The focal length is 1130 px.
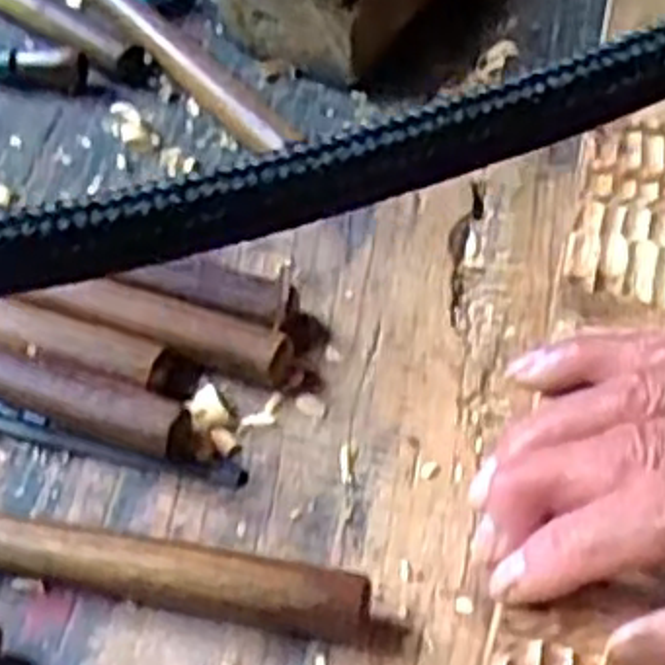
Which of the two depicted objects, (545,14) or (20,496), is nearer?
(20,496)

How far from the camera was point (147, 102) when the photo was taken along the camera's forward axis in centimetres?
45.6

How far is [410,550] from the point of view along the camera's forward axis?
33.5cm

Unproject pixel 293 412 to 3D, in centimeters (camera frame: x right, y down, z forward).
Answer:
(-1.3, 2.6, 36.5)

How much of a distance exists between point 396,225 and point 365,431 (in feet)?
0.30

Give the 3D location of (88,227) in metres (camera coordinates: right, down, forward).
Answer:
(-0.090, -0.039, 0.415)

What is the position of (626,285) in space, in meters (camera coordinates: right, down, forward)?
(0.097, -0.015, 0.369)

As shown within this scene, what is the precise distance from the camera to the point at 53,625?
1.051 ft

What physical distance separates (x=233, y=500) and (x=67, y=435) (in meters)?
0.06

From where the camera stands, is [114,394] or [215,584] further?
[114,394]

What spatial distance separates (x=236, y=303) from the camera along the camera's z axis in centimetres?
37.3

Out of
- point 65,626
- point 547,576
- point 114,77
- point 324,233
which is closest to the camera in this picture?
point 547,576

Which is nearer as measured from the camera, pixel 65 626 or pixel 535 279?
pixel 65 626

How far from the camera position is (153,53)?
463mm

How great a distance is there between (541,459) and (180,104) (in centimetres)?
23.0

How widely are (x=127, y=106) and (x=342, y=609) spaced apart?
235 mm

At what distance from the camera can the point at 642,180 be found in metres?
0.40

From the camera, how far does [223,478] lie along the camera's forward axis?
0.35 metres

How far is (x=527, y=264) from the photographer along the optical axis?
408 mm

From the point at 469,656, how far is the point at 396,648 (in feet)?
0.07

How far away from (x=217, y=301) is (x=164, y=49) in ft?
0.45

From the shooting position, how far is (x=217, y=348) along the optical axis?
361 mm

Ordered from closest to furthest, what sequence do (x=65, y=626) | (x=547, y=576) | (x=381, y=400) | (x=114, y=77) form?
1. (x=547, y=576)
2. (x=65, y=626)
3. (x=381, y=400)
4. (x=114, y=77)
